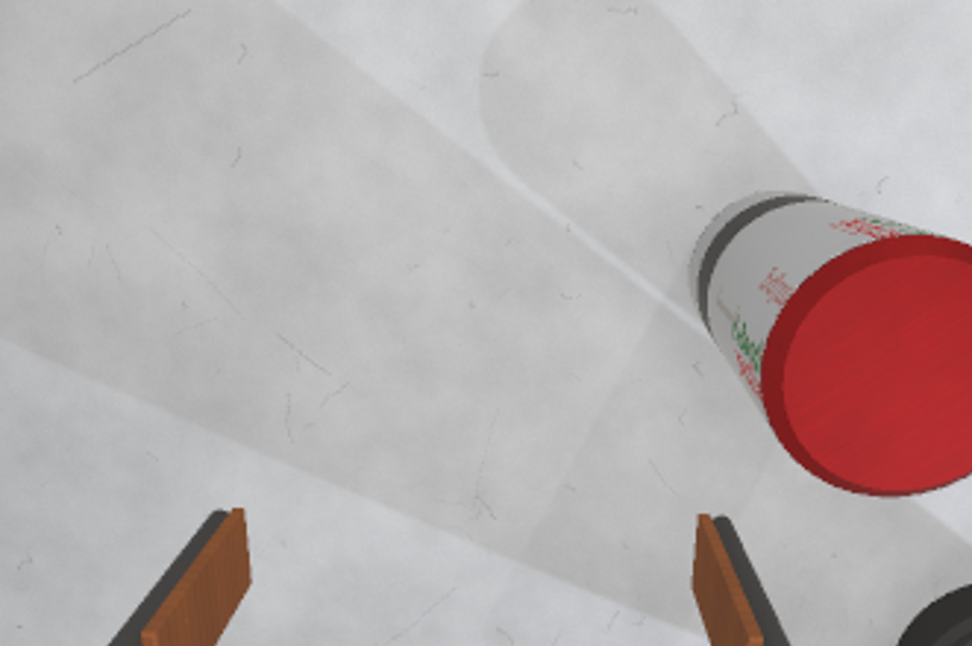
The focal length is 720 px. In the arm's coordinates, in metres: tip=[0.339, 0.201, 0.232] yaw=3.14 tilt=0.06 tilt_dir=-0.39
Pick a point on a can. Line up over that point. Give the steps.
Can: at (867, 339)
Where the gripper would land: (525, 327)
Error right in the picture ≈ 0.087 m
Error up in the picture ≈ 0.034 m
Picture right, in the arm's axes = (cos(yaw), sin(yaw)) = (cos(3.14), sin(3.14)) = (-1.000, 0.002)
Picture up, in the arm's axes = (-sin(yaw), cos(yaw)) = (-0.002, -1.000)
Move = error right · picture right + error up · picture up = 0.087 · (-1.000, 0.002) + 0.034 · (-0.002, -1.000) = (-0.087, -0.034) m
New position = tip + move = (0.339, 0.201) + (-0.087, -0.034) = (0.252, 0.167) m
Length of the move = √((-0.087)² + (-0.034)²) = 0.093 m
Already lined up (within 0.02 m)? 0.093 ≥ 0.02, so no
